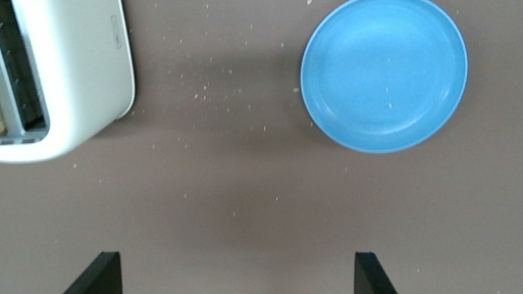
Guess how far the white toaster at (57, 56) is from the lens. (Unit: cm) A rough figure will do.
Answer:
36
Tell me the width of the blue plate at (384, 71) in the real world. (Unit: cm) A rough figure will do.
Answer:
20
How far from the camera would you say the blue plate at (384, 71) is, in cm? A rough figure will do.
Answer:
49
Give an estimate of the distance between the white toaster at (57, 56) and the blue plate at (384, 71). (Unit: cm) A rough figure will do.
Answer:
36
